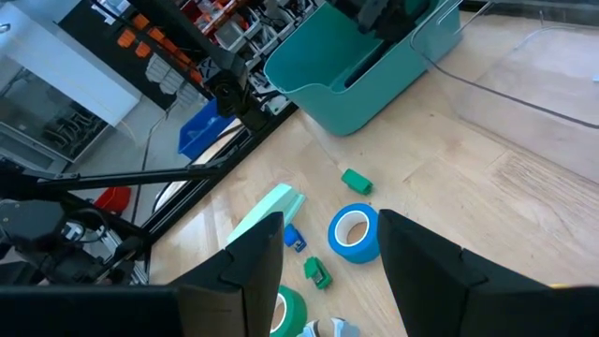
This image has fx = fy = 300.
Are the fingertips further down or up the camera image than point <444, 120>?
Down
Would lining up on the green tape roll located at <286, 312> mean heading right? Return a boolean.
False
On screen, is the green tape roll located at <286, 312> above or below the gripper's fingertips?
Below
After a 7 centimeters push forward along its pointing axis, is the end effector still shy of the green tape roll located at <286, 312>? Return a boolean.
True
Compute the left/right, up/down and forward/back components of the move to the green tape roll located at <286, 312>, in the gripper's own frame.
Left: 2.6 centimeters, down: 19.7 centimeters, forward: 15.2 centimeters
